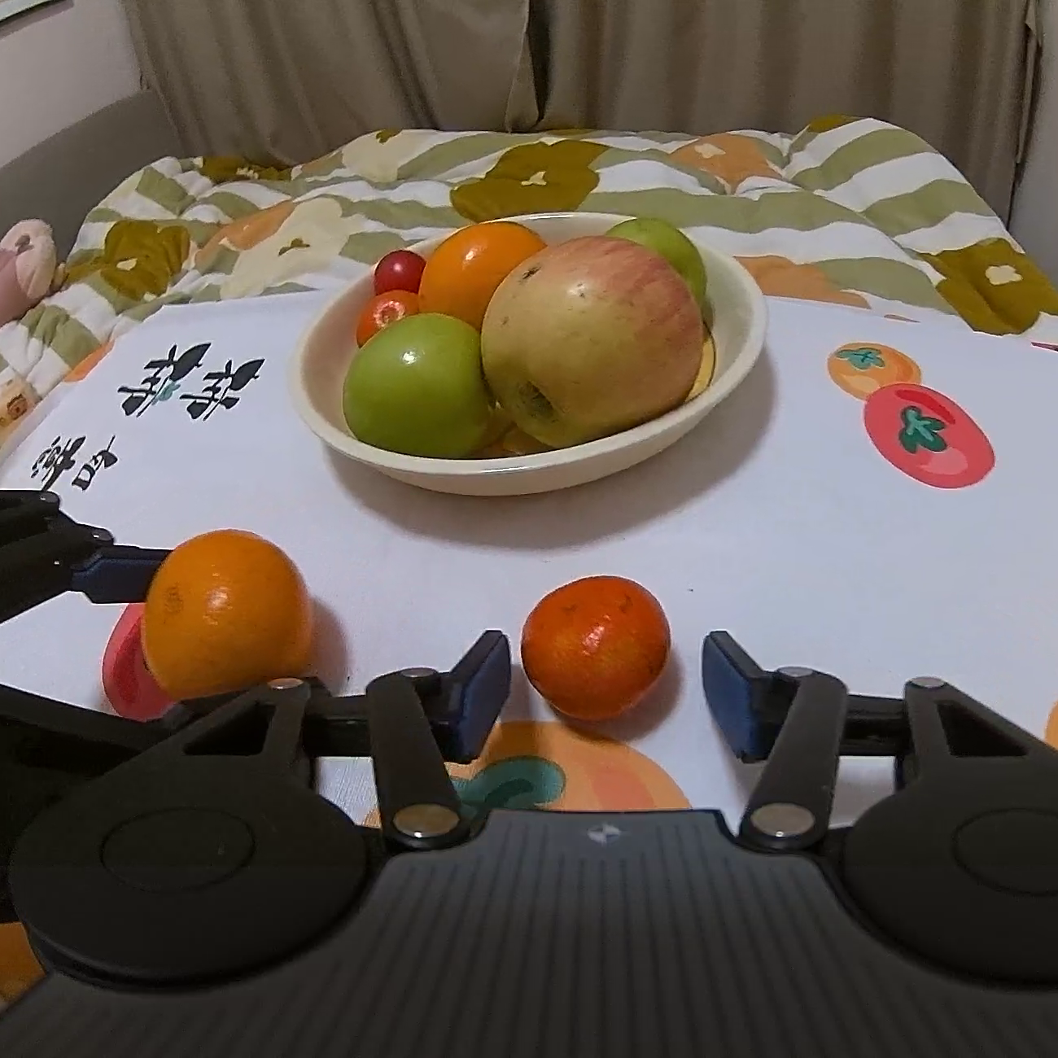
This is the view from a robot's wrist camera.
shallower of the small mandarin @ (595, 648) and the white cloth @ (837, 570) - the small mandarin
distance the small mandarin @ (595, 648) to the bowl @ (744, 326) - 147 mm
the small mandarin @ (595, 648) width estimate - 38 mm
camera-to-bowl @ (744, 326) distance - 228 mm
